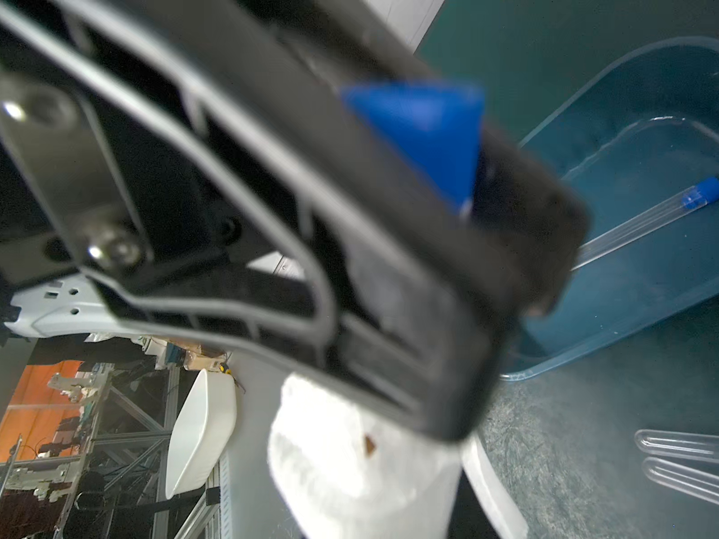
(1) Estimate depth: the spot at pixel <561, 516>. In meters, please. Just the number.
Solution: 0.215
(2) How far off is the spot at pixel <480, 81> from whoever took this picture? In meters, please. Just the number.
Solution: 0.400
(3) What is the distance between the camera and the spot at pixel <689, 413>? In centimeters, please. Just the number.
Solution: 17.6
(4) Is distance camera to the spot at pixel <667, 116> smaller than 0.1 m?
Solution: nope
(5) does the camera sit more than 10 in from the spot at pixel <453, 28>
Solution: yep
